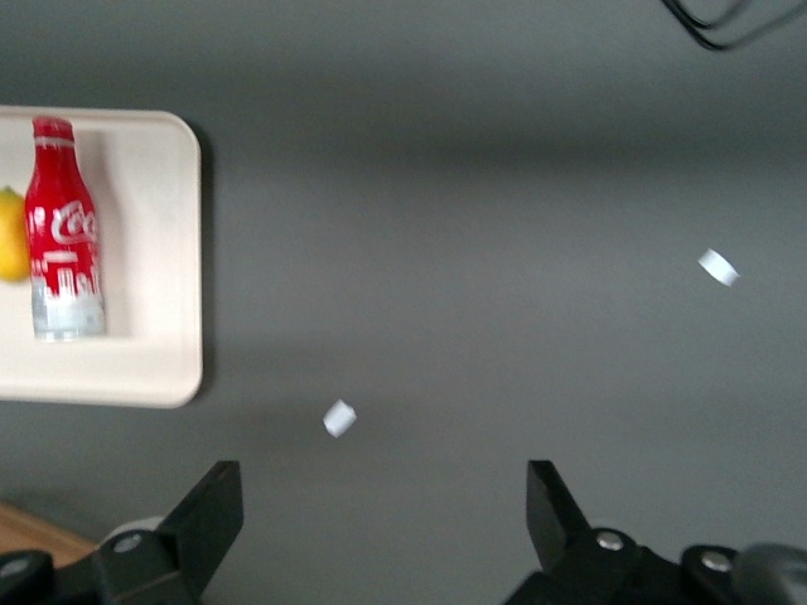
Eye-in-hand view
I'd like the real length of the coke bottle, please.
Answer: It's about 18.9cm long.
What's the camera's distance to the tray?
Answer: Approximately 44.7cm.
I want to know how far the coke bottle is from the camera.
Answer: It's roughly 40.8cm from the lens.
